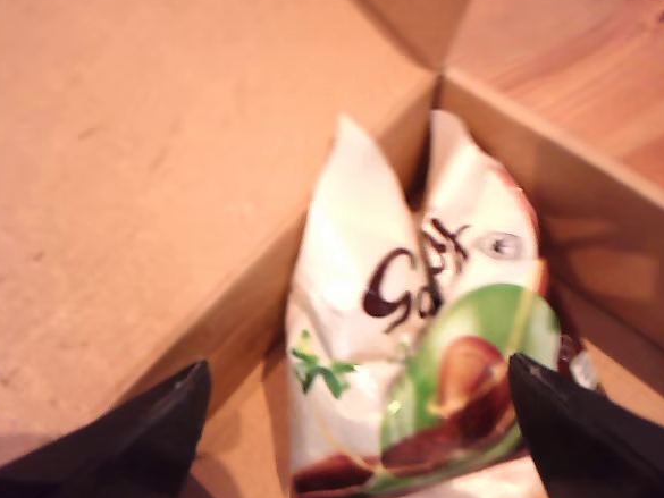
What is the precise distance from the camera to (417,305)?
153mm

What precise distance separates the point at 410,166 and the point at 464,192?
0.095 ft

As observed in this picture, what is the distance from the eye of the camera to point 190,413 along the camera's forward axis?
0.117 metres

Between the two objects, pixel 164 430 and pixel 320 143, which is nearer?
pixel 164 430

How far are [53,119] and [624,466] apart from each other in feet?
0.484

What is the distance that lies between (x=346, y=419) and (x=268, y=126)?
0.277 feet

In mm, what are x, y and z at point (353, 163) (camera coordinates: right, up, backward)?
(6, 24, -144)

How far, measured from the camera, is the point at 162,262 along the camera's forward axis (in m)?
0.136

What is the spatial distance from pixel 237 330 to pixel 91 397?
0.140ft

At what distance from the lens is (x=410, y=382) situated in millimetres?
139

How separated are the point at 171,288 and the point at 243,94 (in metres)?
0.057

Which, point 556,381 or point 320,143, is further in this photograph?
point 320,143

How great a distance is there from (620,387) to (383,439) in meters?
0.097

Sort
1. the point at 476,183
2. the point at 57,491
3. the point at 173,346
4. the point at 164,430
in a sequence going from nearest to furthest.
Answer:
the point at 57,491, the point at 164,430, the point at 173,346, the point at 476,183

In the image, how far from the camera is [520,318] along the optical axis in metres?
0.148

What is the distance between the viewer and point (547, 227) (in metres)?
0.182

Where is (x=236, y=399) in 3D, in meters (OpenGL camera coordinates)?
(-0.034, -0.054, -0.185)

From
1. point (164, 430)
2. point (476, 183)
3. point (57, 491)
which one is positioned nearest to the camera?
point (57, 491)

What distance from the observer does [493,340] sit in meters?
0.144

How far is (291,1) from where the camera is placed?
15.1 centimetres

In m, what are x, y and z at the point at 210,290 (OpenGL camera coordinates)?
(-0.032, -0.011, -0.136)

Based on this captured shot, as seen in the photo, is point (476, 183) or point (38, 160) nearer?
point (38, 160)

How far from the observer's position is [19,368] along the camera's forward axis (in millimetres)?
126
